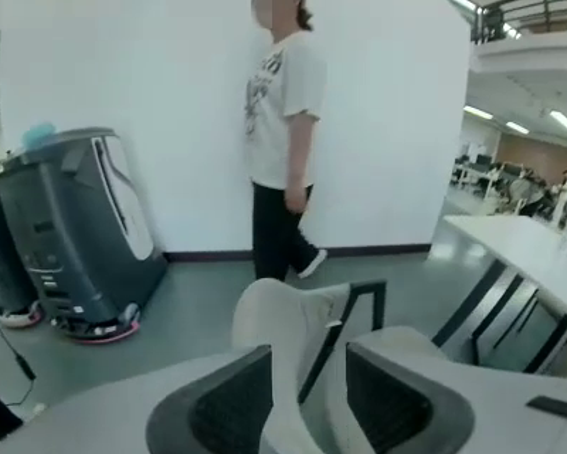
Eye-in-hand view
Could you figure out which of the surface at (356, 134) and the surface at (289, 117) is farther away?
surface at (356, 134)
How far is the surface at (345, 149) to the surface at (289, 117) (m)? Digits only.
0.82
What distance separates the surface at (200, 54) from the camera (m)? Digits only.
1.13
